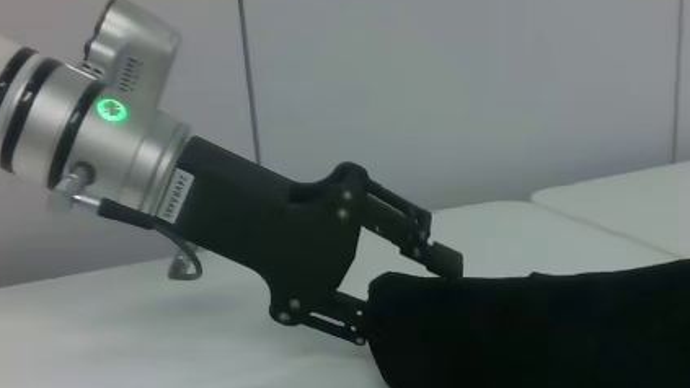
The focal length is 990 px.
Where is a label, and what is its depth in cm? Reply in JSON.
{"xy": [181, 181], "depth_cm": 46.4}
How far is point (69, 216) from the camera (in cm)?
75.7
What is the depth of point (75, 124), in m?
0.45
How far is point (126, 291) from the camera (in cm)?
67.2
